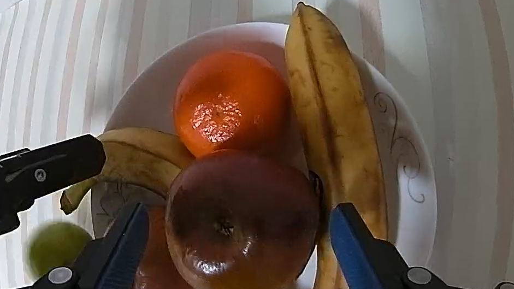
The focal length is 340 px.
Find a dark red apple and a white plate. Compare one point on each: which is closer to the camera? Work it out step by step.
Dark red apple: at (243, 223), depth: about 10.7 cm
White plate: at (415, 154), depth: about 14.3 cm
Compare the depths: 10.7 < 14.3
Closer to the camera: dark red apple
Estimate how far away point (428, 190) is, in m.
0.136
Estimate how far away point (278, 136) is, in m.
0.159
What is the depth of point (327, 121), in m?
0.135
